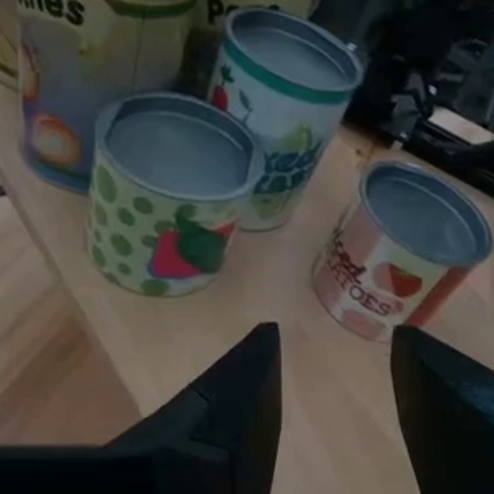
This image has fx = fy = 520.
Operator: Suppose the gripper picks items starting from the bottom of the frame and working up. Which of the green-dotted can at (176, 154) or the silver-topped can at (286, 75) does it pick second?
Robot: the silver-topped can
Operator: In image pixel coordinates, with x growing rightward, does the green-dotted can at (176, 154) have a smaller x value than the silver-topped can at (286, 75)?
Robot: yes
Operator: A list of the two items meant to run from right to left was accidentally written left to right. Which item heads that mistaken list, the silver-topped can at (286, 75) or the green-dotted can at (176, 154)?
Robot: the green-dotted can
